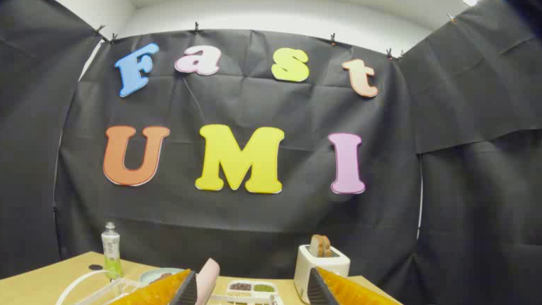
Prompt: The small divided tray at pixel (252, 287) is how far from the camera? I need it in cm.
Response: about 58.3 cm

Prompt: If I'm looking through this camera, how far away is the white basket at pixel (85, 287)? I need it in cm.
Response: about 34.8 cm

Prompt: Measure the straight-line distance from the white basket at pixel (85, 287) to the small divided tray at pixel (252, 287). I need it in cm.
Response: about 53.4 cm

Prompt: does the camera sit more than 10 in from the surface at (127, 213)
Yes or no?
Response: yes

